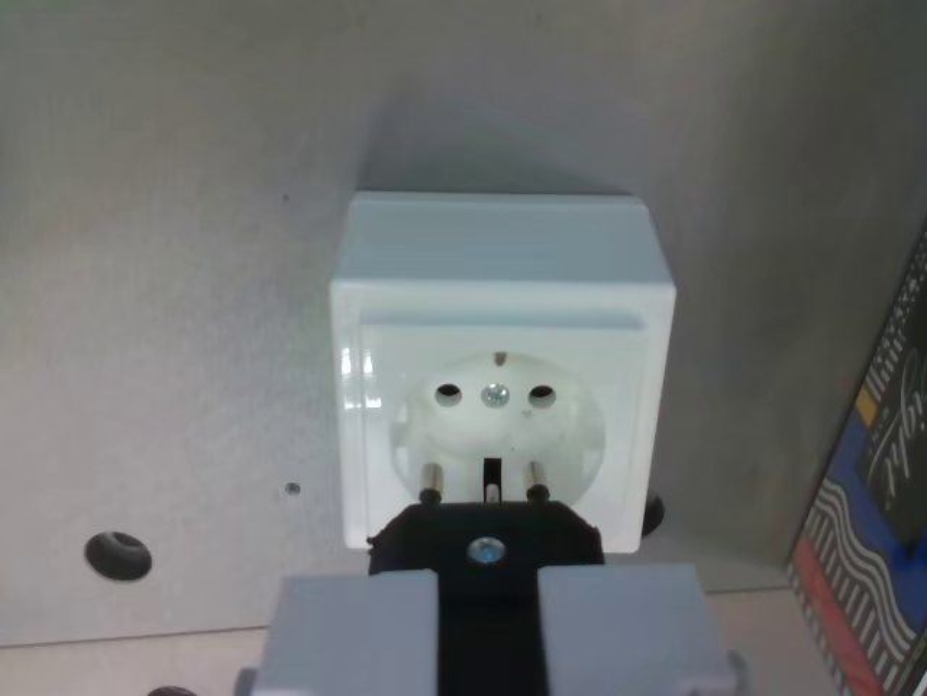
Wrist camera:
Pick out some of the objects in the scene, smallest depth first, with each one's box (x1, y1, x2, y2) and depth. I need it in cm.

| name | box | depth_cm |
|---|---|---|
| white power socket | [332, 193, 675, 552] | 15.2 |
| colorful patterned box | [788, 235, 927, 696] | 20.1 |

